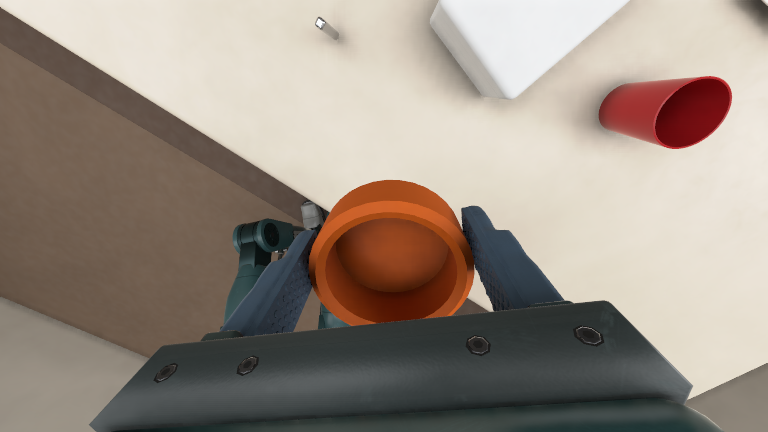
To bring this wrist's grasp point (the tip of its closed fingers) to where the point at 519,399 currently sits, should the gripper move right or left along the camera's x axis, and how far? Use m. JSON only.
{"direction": "right", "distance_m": 0.020}

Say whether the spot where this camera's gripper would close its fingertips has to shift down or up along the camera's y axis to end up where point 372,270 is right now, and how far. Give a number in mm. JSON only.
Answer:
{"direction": "down", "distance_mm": 22}

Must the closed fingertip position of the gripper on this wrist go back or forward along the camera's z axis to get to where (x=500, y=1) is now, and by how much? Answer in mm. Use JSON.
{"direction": "forward", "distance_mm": 87}

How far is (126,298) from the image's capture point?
1.587 meters

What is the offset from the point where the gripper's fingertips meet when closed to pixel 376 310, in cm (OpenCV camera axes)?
(-0.7, 4.3, 0.0)

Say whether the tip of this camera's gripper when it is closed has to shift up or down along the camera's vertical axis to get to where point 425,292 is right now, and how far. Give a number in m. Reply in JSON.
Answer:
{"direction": "down", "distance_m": 0.034}

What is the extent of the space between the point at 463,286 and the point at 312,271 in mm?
73

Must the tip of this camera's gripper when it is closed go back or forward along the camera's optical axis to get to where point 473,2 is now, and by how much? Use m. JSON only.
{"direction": "forward", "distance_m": 0.088}

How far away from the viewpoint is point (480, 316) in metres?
0.061

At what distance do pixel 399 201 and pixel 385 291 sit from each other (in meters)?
0.076

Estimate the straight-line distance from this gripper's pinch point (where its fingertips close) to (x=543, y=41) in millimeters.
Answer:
246

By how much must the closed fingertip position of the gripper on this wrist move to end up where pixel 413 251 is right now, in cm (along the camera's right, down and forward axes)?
(1.4, 1.0, 0.1)

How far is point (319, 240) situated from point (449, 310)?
0.241 feet

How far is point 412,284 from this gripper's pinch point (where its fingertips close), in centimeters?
3.7

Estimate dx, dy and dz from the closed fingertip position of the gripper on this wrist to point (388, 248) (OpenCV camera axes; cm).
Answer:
(0.0, 0.8, 0.1)

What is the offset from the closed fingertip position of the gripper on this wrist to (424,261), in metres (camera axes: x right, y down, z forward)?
(0.021, 0.016, 0.004)

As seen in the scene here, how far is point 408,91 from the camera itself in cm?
36.4

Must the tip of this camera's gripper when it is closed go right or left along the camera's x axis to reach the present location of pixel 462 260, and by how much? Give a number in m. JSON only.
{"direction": "right", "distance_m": 0.033}

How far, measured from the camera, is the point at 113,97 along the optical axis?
1.089 meters

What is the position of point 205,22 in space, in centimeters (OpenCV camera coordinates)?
(-22.6, -24.4, 34.1)
